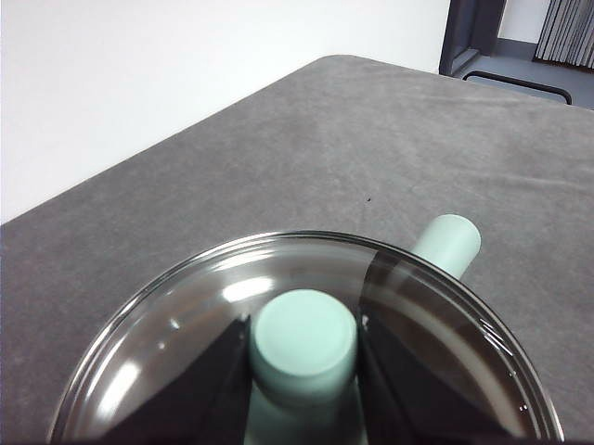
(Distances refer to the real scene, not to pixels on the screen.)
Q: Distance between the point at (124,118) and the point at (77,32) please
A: Approximately 4.1 in
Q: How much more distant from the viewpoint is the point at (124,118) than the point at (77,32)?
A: Approximately 3.1 in
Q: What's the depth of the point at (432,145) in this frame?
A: Approximately 21.4 in
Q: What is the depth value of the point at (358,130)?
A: Approximately 22.7 in
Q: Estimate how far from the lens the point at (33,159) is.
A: Approximately 17.2 in
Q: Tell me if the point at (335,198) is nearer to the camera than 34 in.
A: Yes
